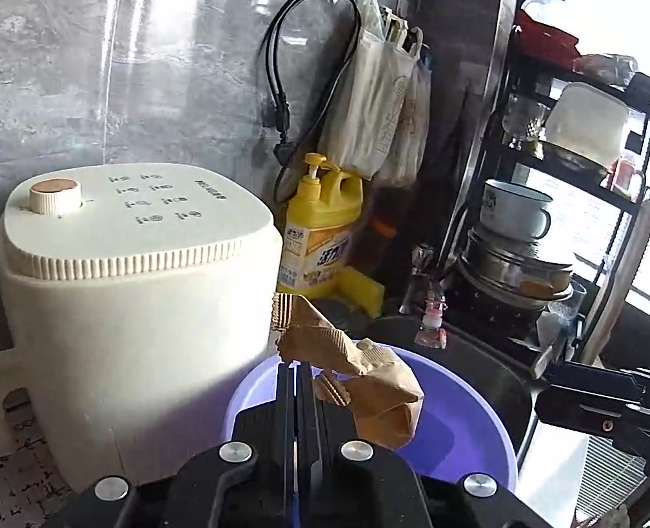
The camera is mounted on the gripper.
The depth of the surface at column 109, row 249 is 0.187 m.
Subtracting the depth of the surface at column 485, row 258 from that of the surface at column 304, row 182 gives -0.103 m.
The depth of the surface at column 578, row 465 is 0.427 m.
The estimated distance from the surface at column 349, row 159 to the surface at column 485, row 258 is 0.295 m.
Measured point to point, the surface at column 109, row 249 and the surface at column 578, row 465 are 0.610 m apart.
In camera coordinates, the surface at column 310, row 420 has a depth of 0.093 m.
